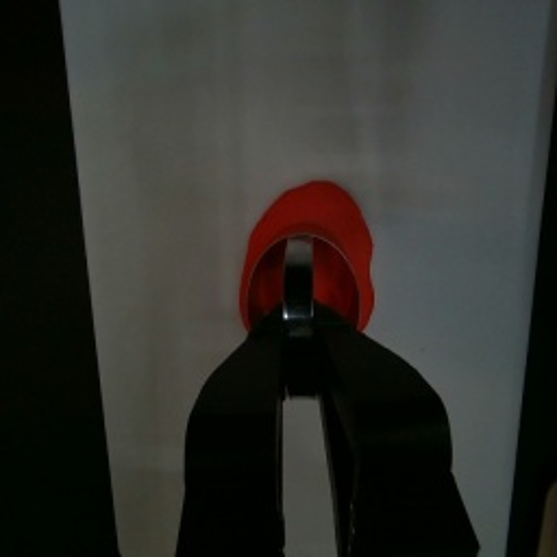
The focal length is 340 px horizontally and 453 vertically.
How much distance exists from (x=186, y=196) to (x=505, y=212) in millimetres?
182

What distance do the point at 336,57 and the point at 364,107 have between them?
0.03m

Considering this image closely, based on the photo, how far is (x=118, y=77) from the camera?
0.19 meters

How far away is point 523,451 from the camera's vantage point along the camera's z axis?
210 mm

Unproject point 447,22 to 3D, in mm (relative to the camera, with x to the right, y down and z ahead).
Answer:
(88, -100, 176)

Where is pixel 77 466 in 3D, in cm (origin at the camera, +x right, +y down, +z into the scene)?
(-14.4, 10.1, 24.1)

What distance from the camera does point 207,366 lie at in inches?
8.55

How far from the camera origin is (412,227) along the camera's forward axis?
19.4 centimetres

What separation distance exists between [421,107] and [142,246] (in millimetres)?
172

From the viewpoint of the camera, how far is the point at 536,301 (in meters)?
0.20

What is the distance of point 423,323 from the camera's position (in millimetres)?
201

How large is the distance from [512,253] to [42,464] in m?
0.33

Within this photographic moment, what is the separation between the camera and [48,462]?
9.54 inches

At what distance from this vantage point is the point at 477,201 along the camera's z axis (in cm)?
18.9

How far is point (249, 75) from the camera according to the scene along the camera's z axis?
188 mm

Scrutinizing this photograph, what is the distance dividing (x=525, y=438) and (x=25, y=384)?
0.33 meters

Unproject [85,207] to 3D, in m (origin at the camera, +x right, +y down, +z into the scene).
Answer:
(-0.119, -0.033, 0.209)

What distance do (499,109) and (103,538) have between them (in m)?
0.33
